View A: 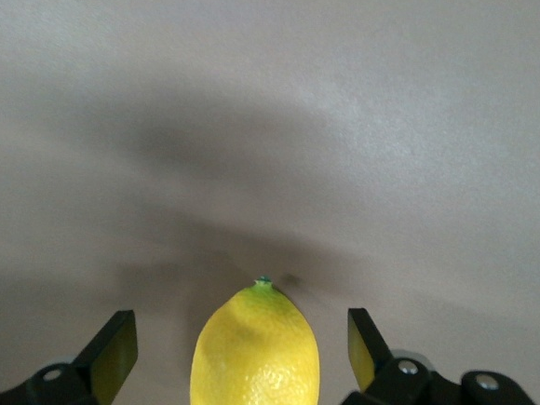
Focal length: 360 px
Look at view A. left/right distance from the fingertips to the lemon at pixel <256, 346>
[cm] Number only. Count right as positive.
0.7
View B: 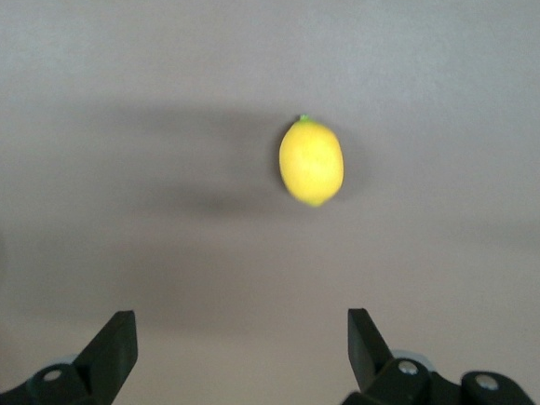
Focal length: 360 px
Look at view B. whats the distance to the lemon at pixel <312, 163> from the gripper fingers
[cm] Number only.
18.3
